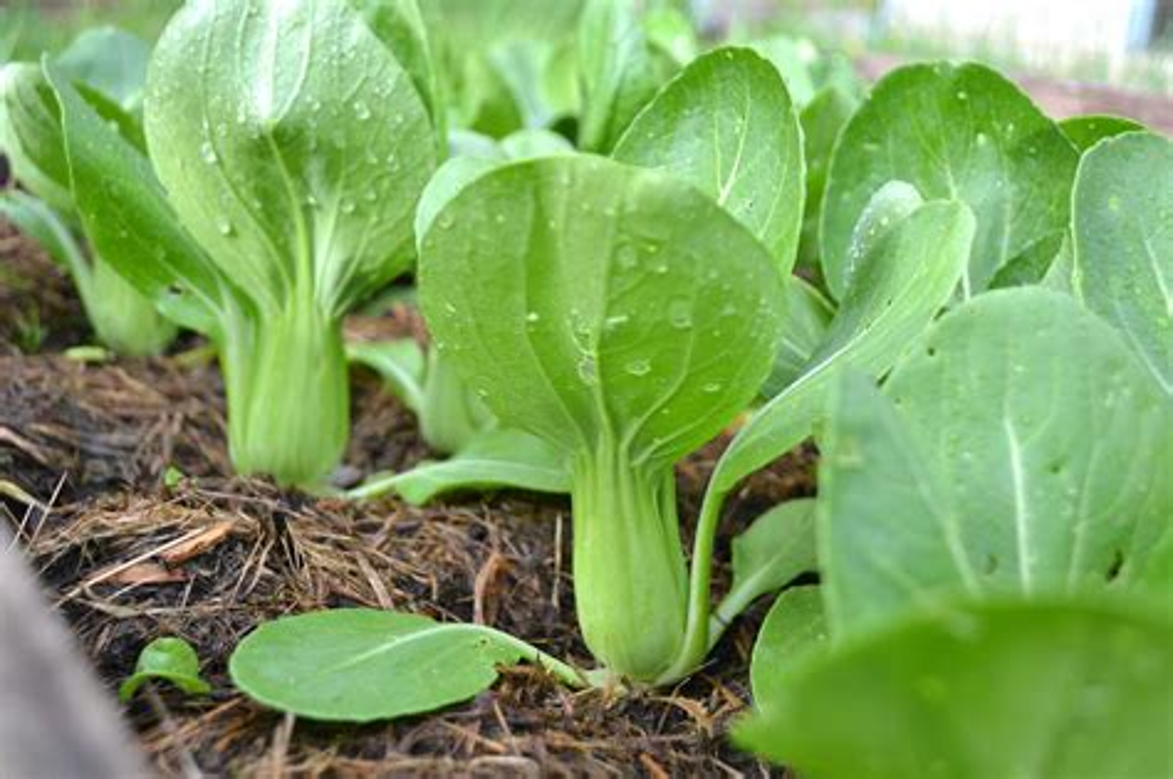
- the thick leaf stalk at (627, 565) range from camera (inches): 21
- the baby bok choy at (634, 377) camera distance (inches): 20
- range offset the surface at (508, 567) behind the surface at (953, 391) (inches): 6
- the broad green leaf at (602, 305) depth (from camera) (inches): 19
- viewer distance to the surface at (268, 25) (inches): 23
- the surface at (120, 651) distance from lens (inches): 20
